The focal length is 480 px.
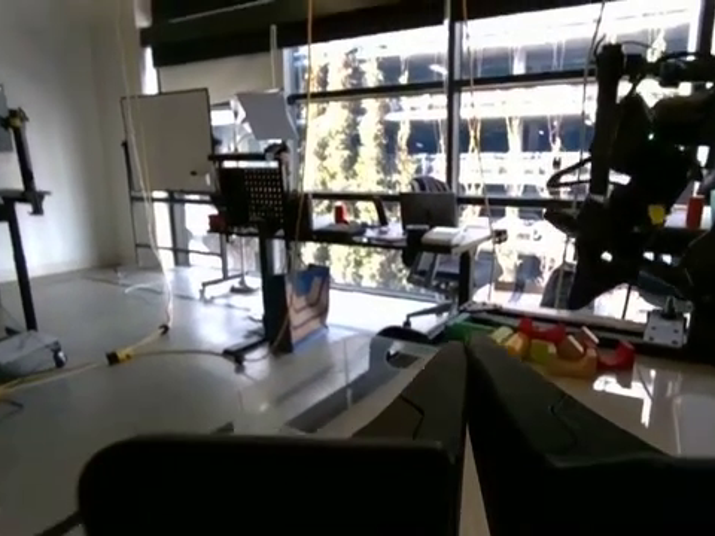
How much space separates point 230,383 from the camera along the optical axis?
8.813ft

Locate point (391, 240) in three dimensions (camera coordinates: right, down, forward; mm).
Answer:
(166, -132, 2319)

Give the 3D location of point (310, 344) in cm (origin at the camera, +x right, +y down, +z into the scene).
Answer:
(-29.5, 49.9, 317.4)

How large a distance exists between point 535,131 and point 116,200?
384.9cm

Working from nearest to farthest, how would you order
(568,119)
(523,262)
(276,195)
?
(276,195)
(568,119)
(523,262)

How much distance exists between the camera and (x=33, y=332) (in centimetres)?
319.9

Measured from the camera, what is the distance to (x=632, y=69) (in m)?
1.057

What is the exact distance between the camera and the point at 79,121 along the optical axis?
14.698 ft

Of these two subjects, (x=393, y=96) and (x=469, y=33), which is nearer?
(x=469, y=33)

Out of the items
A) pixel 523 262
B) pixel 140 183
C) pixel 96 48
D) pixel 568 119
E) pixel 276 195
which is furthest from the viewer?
pixel 96 48

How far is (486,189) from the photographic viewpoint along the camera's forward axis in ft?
10.714

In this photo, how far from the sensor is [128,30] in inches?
177.10

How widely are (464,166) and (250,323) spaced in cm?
191.2

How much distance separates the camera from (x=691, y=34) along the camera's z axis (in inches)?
102.82

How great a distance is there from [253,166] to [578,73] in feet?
6.748

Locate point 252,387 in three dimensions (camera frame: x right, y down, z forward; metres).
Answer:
(-0.549, 0.636, 2.614)

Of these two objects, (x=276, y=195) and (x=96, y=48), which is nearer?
(x=276, y=195)

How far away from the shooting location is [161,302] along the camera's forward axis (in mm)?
4182

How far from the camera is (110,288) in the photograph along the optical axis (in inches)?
179.52

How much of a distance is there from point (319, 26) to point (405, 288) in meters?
2.053

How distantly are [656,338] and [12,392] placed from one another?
120.32 inches

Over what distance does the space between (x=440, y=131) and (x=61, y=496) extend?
2855mm

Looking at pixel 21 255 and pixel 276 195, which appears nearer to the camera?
pixel 276 195
